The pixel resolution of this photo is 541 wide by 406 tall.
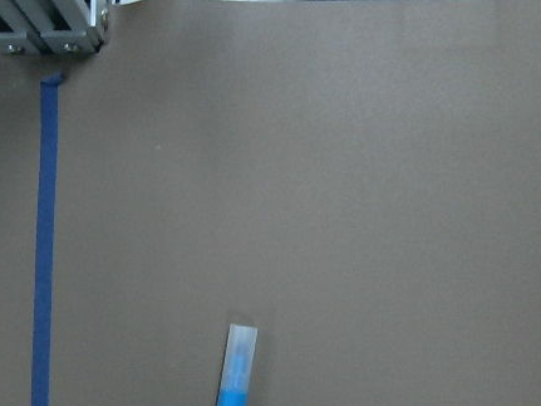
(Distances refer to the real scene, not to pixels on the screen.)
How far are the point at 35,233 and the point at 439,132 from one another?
0.24 metres

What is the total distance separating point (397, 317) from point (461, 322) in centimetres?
3.5

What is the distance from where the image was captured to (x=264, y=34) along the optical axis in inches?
13.67

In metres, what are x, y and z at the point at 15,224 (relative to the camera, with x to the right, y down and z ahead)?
(-0.148, 0.012, 0.326)

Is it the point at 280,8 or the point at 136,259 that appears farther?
the point at 280,8

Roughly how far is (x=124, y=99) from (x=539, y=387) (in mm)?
284

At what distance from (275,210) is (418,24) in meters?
0.14

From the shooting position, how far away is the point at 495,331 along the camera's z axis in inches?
12.98

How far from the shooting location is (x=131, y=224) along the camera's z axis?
32.9 centimetres

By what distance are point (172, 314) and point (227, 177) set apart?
0.08 m

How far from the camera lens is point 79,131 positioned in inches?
13.19

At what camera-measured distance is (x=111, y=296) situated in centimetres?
32.3

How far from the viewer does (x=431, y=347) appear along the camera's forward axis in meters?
0.33

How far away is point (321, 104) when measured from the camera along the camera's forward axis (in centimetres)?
34.3

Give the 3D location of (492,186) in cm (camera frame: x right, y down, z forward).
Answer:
(12.6, -0.9, 34.1)

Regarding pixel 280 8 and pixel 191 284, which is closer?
pixel 191 284

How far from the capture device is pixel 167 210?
331 mm

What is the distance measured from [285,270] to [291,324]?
0.03m

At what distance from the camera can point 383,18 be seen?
352 mm

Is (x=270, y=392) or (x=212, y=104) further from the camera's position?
(x=212, y=104)

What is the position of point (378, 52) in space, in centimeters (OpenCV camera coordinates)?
(6.3, -8.9, 34.9)
